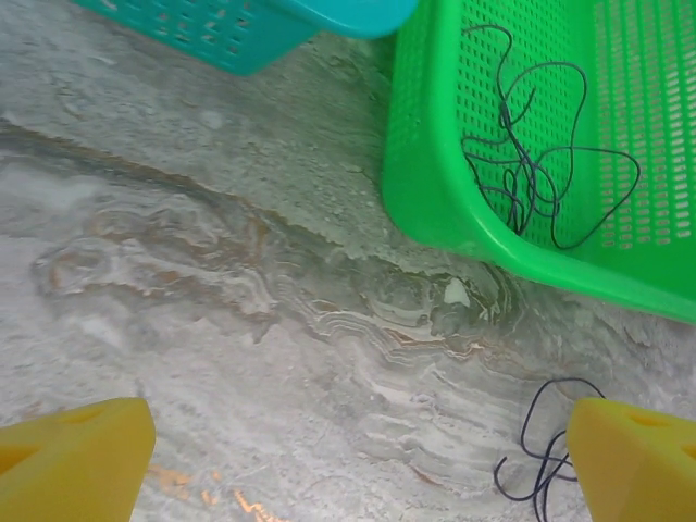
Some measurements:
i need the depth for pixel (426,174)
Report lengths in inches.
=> Maybe 7.5 inches.
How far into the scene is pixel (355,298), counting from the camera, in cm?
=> Its depth is about 24.2 centimetres.
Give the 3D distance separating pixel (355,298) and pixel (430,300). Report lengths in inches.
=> It's about 2.1 inches.
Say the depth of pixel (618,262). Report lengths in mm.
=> 325 millimetres, roughly.
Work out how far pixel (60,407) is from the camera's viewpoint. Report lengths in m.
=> 0.170 metres, roughly.
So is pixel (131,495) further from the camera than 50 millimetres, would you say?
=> yes
